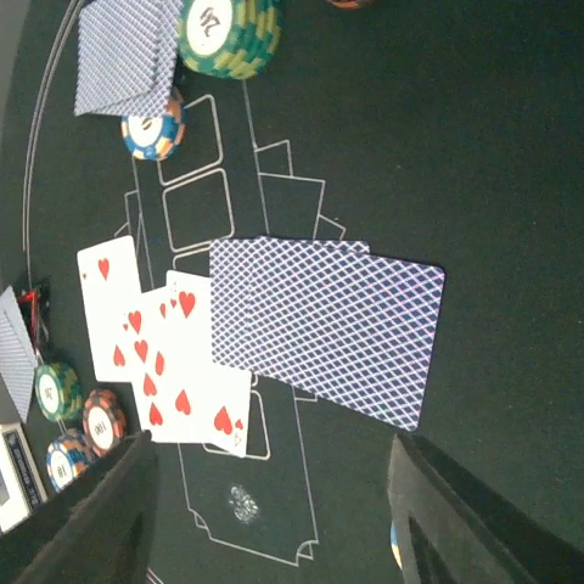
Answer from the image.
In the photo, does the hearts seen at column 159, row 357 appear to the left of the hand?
Yes.
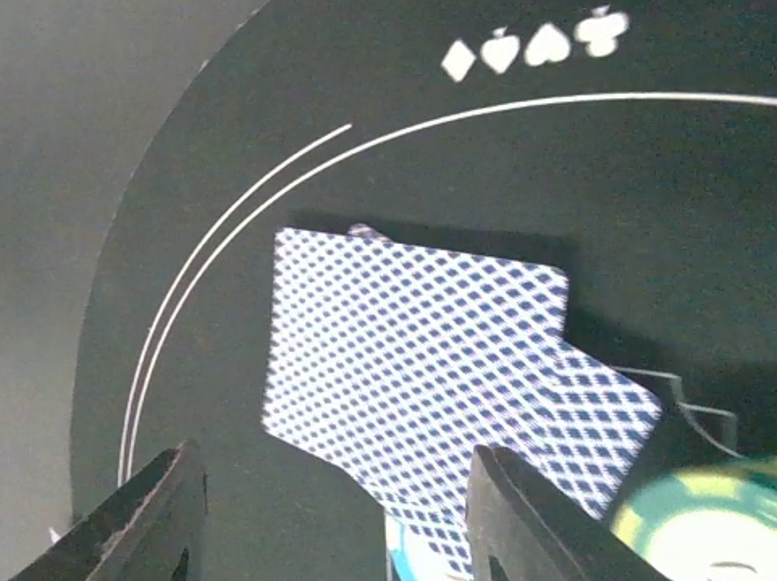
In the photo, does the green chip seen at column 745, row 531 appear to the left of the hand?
No.
